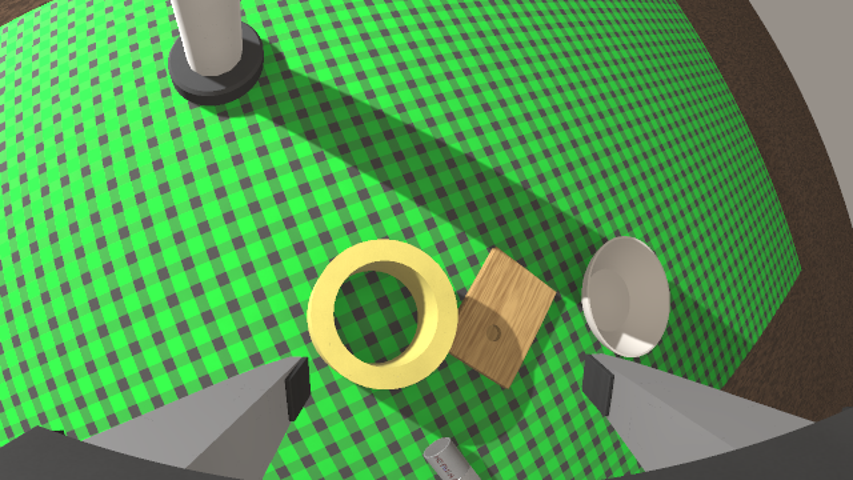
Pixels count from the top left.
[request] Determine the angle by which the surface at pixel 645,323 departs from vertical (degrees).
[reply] 37
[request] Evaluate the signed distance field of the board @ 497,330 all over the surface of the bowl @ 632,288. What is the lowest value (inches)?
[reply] 1.0
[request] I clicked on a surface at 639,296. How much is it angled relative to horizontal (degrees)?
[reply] 46
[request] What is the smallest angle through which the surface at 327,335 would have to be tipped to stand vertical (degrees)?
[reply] 90
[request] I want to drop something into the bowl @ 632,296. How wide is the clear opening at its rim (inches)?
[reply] 4.6
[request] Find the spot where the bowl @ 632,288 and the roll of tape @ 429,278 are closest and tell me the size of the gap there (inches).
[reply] 5.2
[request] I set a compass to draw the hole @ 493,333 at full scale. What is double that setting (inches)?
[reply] 0.6
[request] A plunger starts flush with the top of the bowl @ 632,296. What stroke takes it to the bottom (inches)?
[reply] 1.4
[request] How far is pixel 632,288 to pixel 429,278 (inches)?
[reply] 9.9
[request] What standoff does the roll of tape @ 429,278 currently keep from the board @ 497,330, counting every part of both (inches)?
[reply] 0.2
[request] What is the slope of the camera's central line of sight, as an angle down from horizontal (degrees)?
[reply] 67
